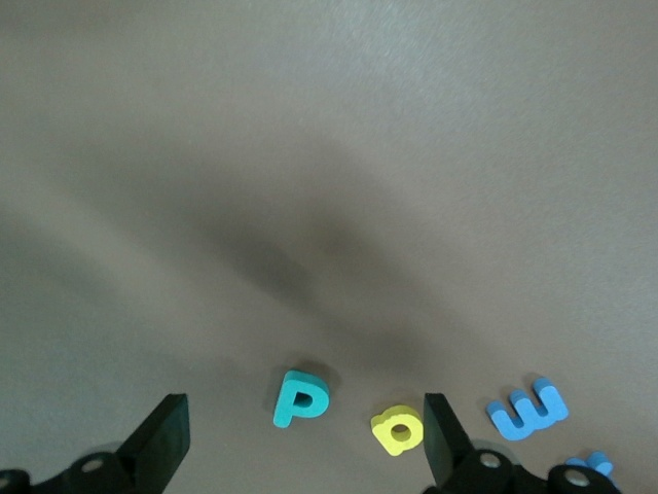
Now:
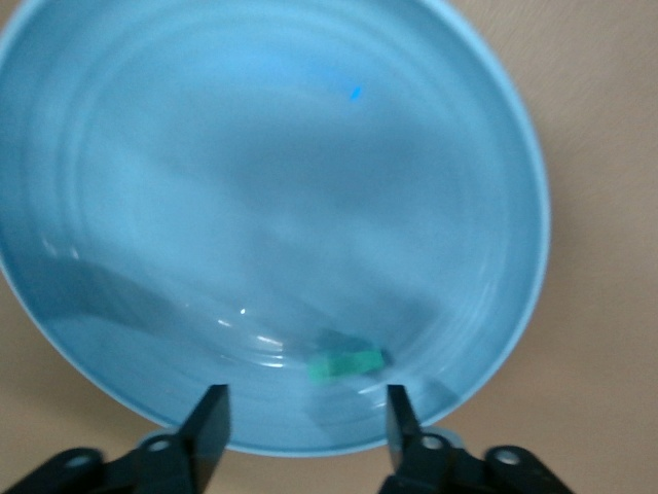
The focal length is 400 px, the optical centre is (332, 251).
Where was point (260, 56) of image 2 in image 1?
out of view
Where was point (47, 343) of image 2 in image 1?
out of view
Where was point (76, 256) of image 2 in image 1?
out of view
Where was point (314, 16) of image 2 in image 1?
out of view
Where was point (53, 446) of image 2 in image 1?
out of view
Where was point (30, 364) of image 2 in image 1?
out of view
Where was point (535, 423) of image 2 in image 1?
[257, 35]
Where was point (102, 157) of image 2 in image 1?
out of view
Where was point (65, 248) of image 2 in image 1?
out of view
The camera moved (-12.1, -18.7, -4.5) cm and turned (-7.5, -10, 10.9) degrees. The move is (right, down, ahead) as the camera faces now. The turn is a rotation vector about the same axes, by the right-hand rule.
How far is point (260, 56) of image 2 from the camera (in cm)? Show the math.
In image 1: out of view, so can't triangulate
Depth by eye ≈ 12.8 cm
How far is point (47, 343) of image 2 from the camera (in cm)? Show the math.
In image 1: out of view, so can't triangulate
Depth by eye ≈ 20.1 cm
